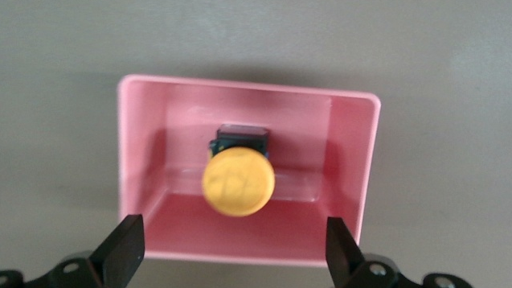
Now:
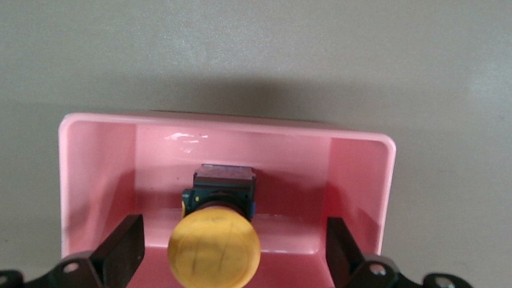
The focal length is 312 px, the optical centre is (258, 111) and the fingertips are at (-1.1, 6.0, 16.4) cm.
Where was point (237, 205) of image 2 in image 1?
[255, 149]
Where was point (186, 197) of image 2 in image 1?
[213, 146]
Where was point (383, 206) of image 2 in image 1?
[369, 153]
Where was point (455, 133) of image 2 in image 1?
[437, 101]
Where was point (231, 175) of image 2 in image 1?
[248, 132]
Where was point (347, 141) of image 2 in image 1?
[341, 99]
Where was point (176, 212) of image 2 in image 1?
[201, 165]
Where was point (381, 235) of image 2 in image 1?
[367, 177]
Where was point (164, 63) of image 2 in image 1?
[190, 38]
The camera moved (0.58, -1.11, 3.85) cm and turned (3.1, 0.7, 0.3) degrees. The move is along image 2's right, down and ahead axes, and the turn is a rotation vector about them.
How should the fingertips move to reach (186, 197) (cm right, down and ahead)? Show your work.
Match in image 1: (213, 146)
Lens distortion: small
Corrected for the turn = (213, 146) rotated by (-3.1, -0.7, -0.3) degrees = (209, 164)
Parallax in y = 164 - 197 = -33 px
Pixels from centre = 164 - 111 = 53 px
Depth = (focal length × move down - pixels from centre × move ahead) / parallax = (312 × (-1.11) - 53 × 3.85) / (-33) = (-346.32 - 204.05) / (-33) = -550.37 / (-33) = 16.7 cm
Right of the camera = (x - centre x) × depth / focal length = (186 - 258) × 16.7 / 312 = -3.9 cm
Down from the camera = (y - centre y) × depth / focal length = (197 - 111) × 16.7 / 312 = 4.6 cm
Offset = (right, down, depth) - fingertips = (-3.9, 4.6, 16.7) - (-1.1, 6.0, 16.4) = (-2.8, -1.4, 0.3) cm
Between the fingers? maybe
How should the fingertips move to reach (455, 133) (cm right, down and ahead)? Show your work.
Match in image 1: (437, 101)
Lens distortion: small
Corrected for the turn = (437, 101) rotated by (-3.1, -0.7, -0.3) degrees = (432, 117)
Parallax in x = 432 - 455 = -23 px
Pixels from centre = 432 - 258 = 174 px
Depth = (focal length × move right - pixels from centre × move ahead) / parallax = (312 × 0.58 - 174 × 3.85) / (-23) = (180.96 - 669.9) / (-23) = -488.94 / (-23) = 21.3 cm
Right of the camera ≈ 13.6 cm
Down from the camera ≈ 1.5 cm
Offset = (right, down, depth) - fingertips = (13.6, 1.5, 21.3) - (-1.1, 6.0, 16.4) = (14.7, -4.5, 4.9) cm
Between the fingers? no
